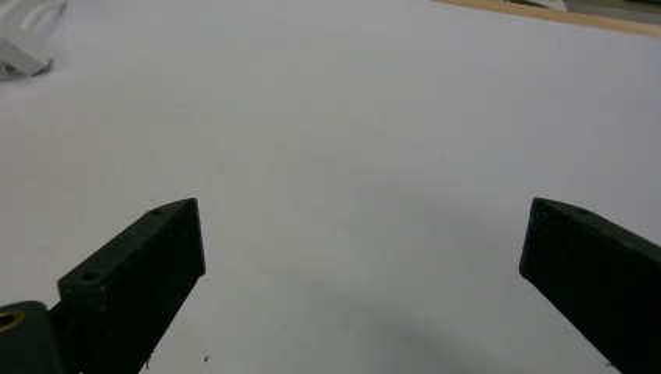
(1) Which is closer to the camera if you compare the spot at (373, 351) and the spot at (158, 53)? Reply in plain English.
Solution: Comparing how far the spot at (373, 351) and the spot at (158, 53) are from the camera, the nearer is the spot at (373, 351).
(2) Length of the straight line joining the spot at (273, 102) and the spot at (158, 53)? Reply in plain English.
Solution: The estimated distance from the spot at (158, 53) to the spot at (273, 102) is 0.138 m.
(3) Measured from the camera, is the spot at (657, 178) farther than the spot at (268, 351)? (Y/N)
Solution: Y
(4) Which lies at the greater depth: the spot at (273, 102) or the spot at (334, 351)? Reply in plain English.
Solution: Ranking the spot at (273, 102) and the spot at (334, 351) by depth, the farther comes out as the spot at (273, 102).
